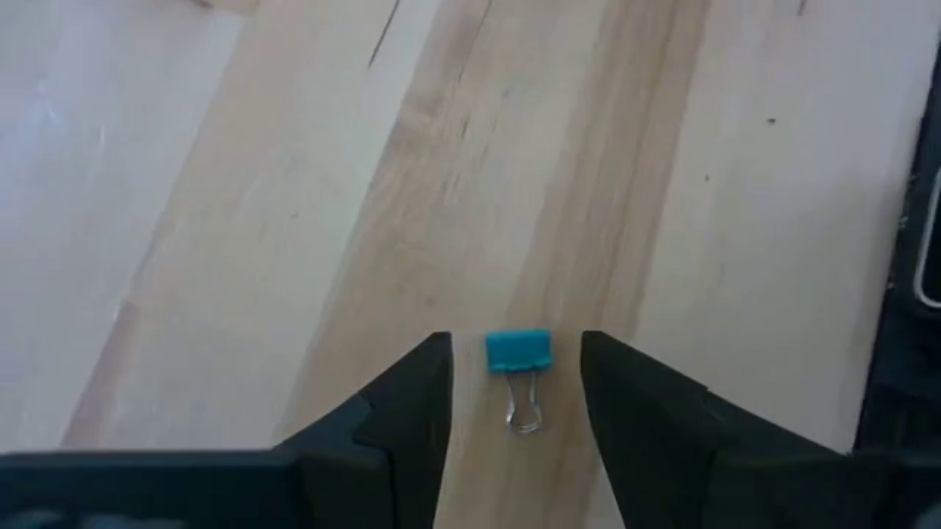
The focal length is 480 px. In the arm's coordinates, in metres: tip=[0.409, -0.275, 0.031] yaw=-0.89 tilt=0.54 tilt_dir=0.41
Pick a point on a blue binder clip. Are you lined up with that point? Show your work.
Blue binder clip: pixel (518, 350)
Spot straight below the gripper: (511, 351)
Error right in the image ≈ 0.002 m
Error up in the image ≈ 0.001 m
Image right, in the arm's axes = (cos(yaw), sin(yaw)) = (cos(-0.89), sin(-0.89)) = (0.629, -0.777)
Image up, in the arm's axes = (-sin(yaw), cos(yaw)) = (0.777, 0.629)
Move = error right · image right + error up · image up = 0.002 · (0.629, -0.777) + 0.001 · (0.777, 0.629) = (0.002, -0.001) m
Target = tip + move = (0.409, -0.275) + (0.002, -0.001) = (0.411, -0.276) m
Length of the move = √(0.002² + (-0.001)²) = 0.002 m
Lined up (within 0.02 m)? 0.002 < 0.02, so yes
